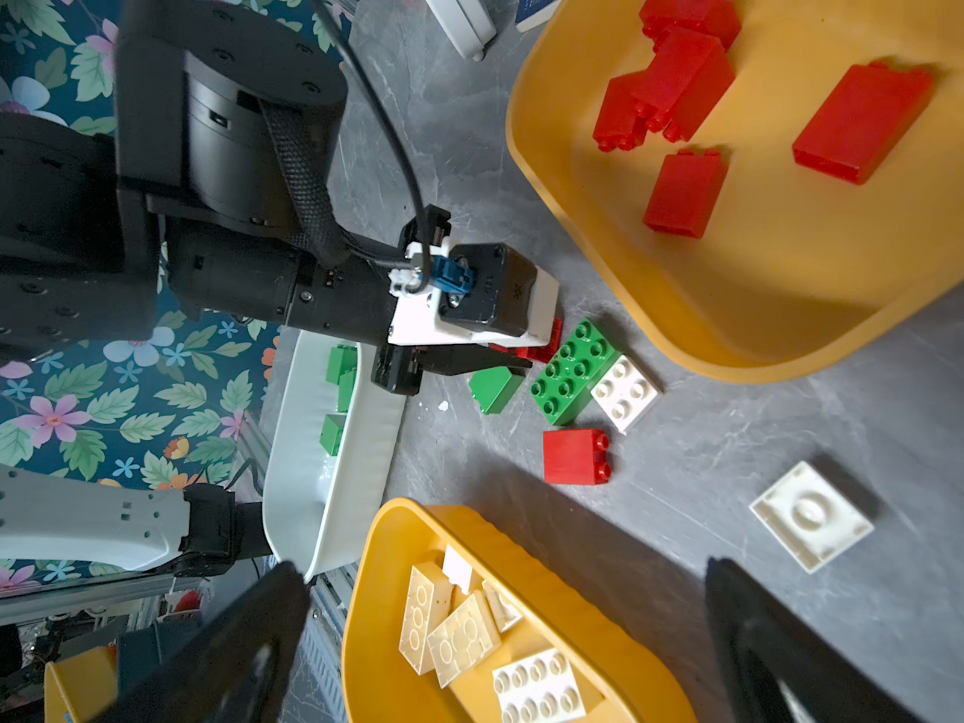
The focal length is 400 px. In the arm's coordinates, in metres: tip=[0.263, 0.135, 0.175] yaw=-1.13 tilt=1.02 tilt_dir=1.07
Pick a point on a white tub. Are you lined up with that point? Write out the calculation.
White tub: at (339, 478)
Spot straight below the gripper: (714, 523)
Error right in the picture ≈ -0.289 m
Error up in the picture ≈ 0.022 m
Picture right, in the arm's axes = (cos(yaw), sin(yaw)) = (cos(-1.13), sin(-1.13)) = (0.427, -0.904)
Picture up, in the arm's axes = (-sin(yaw), cos(yaw)) = (0.904, 0.427)
Move = error right × picture right + error up × picture up = -0.289 × (0.427, -0.904) + 0.022 × (0.904, 0.427) = (-0.104, 0.271) m
Goal = tip + move = (0.263, 0.135) + (-0.104, 0.271) = (0.159, 0.406) m
Distance to move = √((-0.104)² + 0.271²) = 0.290 m
Lined up (within 0.02 m)? 0.290 ≥ 0.02, so no
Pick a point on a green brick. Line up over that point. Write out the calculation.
Green brick: at (584, 357)
Spot straight below the gripper: (714, 523)
Error right in the picture ≈ -0.057 m
Error up in the picture ≈ 0.090 m
Picture right, in the arm's axes = (cos(yaw), sin(yaw)) = (cos(-1.13), sin(-1.13)) = (0.427, -0.904)
Picture up, in the arm's axes = (-sin(yaw), cos(yaw)) = (0.904, 0.427)
Move = error right × picture right + error up × picture up = -0.057 × (0.427, -0.904) + 0.090 × (0.904, 0.427) = (0.057, 0.090) m
Goal = tip + move = (0.263, 0.135) + (0.057, 0.090) = (0.320, 0.225) m
Distance to move = √(0.057² + 0.090²) = 0.107 m
Lined up before the move (within 0.02 m)? 0.107 ≥ 0.02, so no
